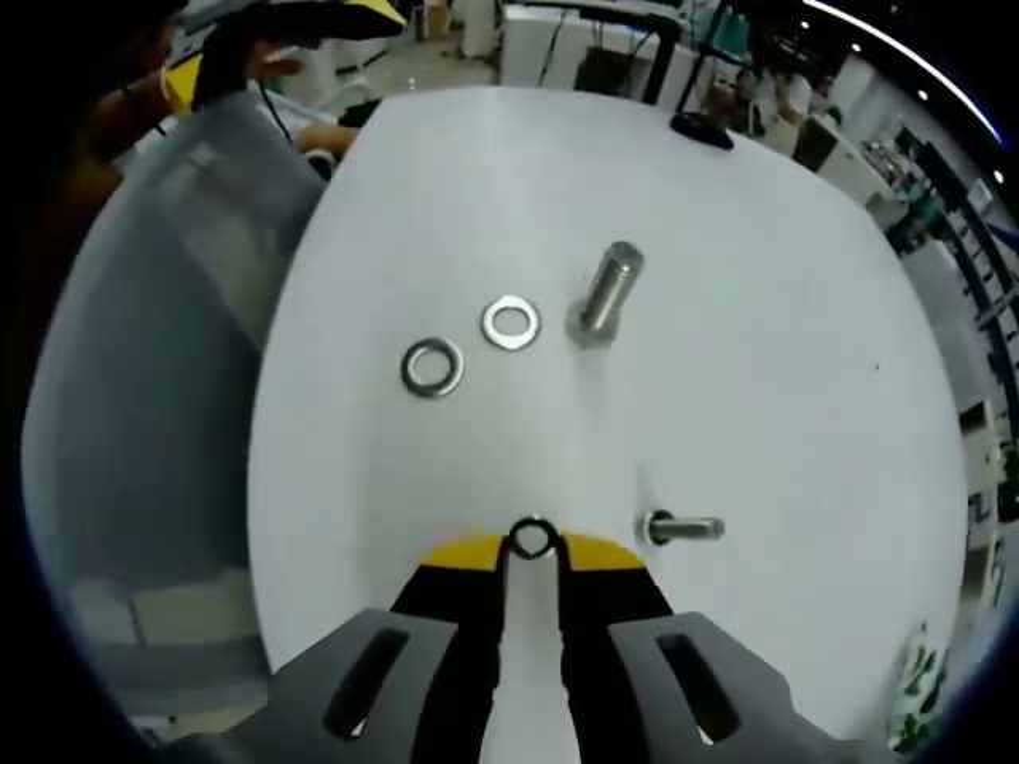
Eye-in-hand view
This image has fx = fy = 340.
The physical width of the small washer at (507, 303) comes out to 0.034 m.
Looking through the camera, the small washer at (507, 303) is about 0.201 m away.
